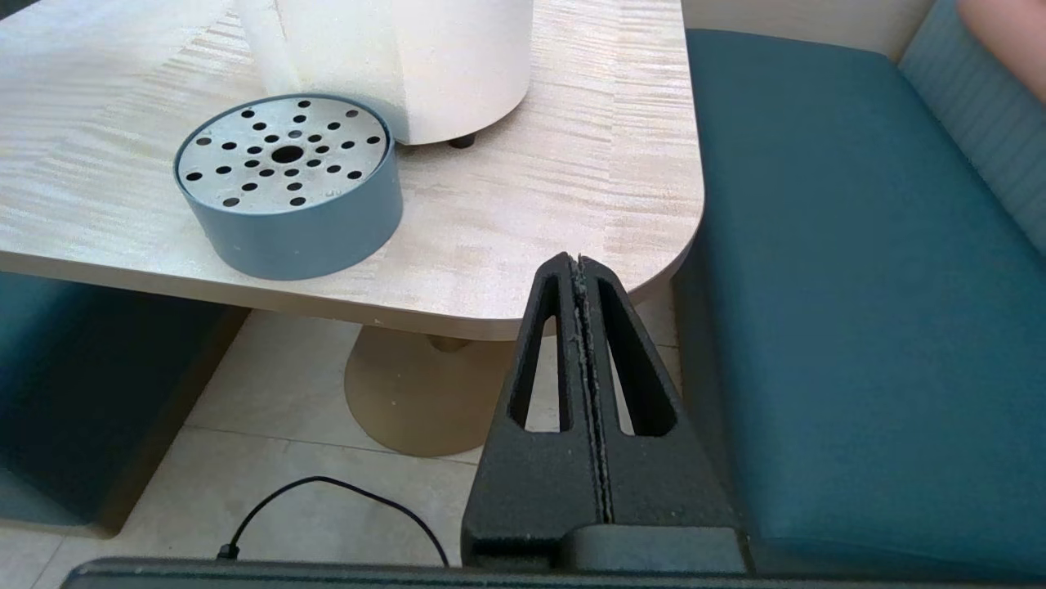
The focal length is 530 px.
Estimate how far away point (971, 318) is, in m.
0.690
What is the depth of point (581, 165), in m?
0.386
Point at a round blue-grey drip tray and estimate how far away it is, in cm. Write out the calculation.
Pixel: (284, 164)
Edge pixels: (193, 212), (395, 161)
Size in the image = √((395 − 193)² + (212 − 161)²) = 208 px
Actual size ≈ 10.9 cm
Depth = focal length × actual size / size in the image = 530 × 10.9 / 208 = 27.8 cm
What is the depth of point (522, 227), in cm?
34.2
